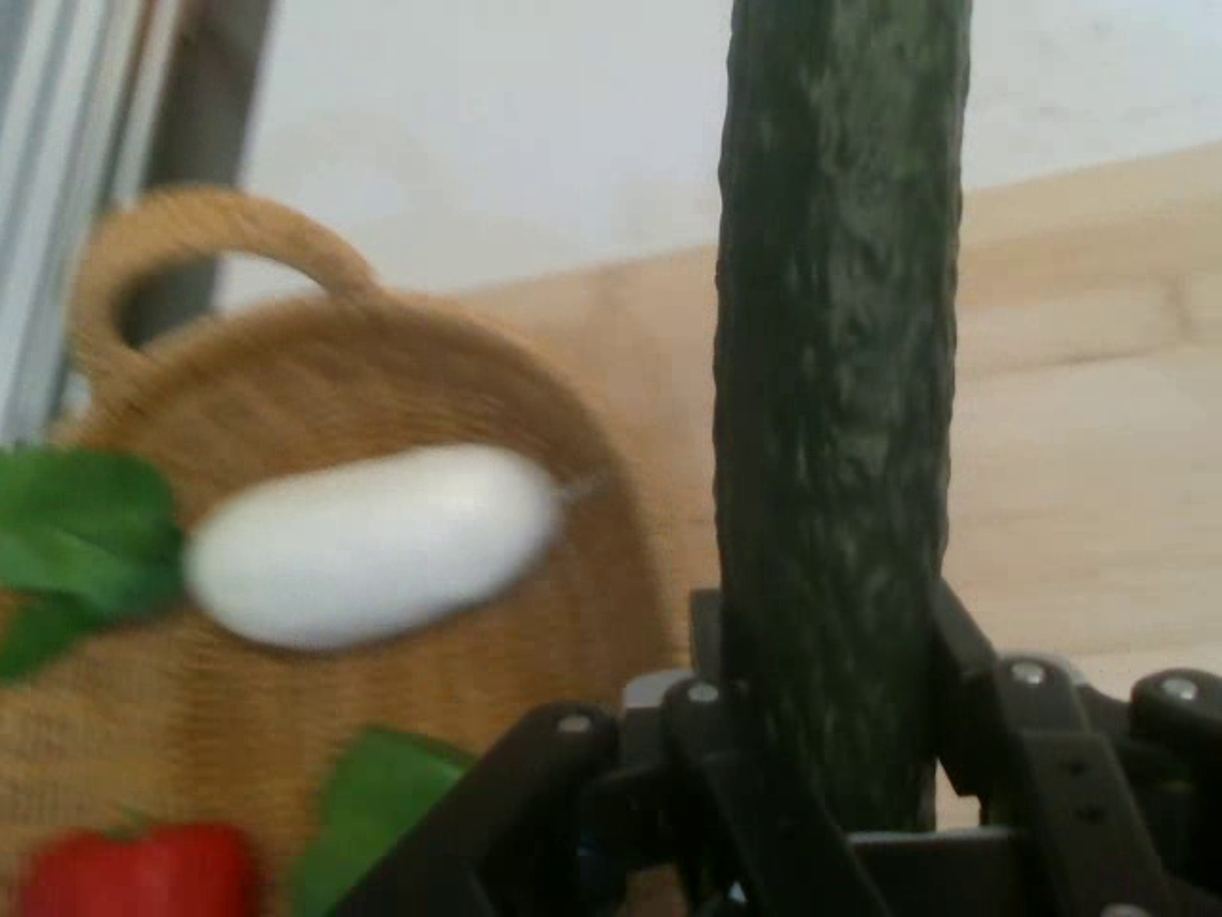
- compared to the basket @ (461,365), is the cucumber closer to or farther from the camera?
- closer
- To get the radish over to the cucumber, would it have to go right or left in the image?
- right
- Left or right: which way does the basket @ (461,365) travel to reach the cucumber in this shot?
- right
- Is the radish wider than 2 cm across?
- yep
